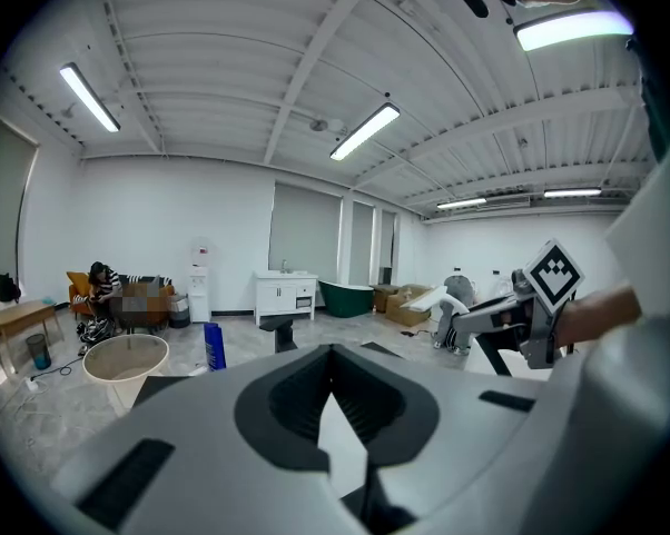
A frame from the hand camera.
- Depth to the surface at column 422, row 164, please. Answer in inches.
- 98.0 in
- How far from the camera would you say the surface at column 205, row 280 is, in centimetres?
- 206.3 cm
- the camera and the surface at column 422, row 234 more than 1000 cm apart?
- no
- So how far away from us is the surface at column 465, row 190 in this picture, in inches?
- 111.0 in
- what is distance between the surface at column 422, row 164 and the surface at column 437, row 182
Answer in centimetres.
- 53.8 cm
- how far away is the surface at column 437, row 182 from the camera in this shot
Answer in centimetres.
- 273.8 cm
